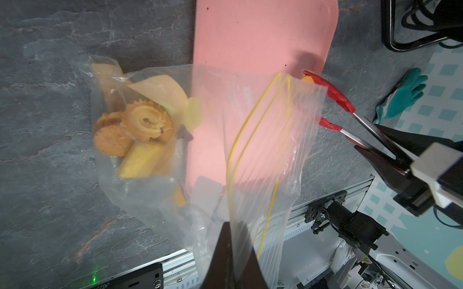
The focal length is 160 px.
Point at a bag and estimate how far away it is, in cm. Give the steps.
Location: (205, 135)
Edges: (180, 245), (203, 65)
Size in the image = √((203 - 180)² + (245 - 65)²) = 181 px
Real size ≈ 28.3 cm
Distance from the camera = focal length · real size / size in the image = 160 · 28.3 / 181 = 25.0 cm
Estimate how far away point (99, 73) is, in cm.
15.4
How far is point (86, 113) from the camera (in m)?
0.164
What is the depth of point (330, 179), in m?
0.487
